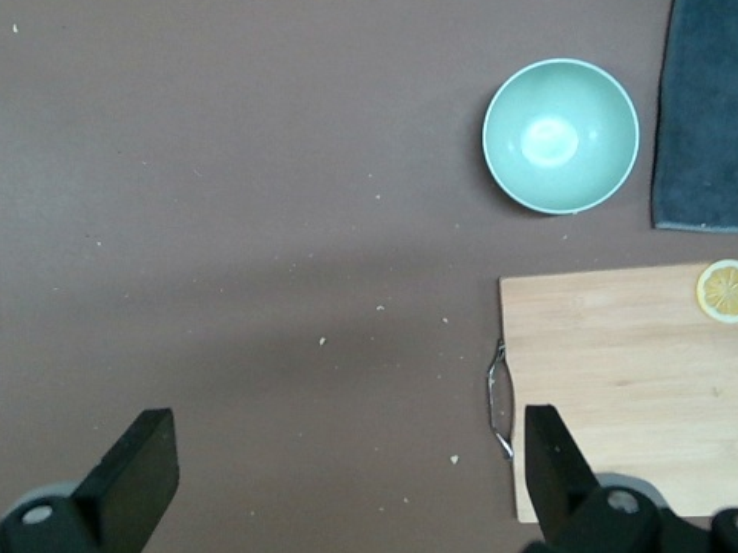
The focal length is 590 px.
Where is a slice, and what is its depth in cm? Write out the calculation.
Location: (729, 285)
Edge pixels: (730, 259), (730, 322)
Span in the image = 322 - 259 = 63 px
True span ≈ 5.8 cm
Depth = focal length × true span / span in the image = 590 × 5.8 / 63 = 54.3 cm
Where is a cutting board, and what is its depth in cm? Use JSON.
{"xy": [657, 388], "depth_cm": 54.4}
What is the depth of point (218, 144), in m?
0.58
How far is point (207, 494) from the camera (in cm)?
58.9
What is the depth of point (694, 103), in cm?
53.9
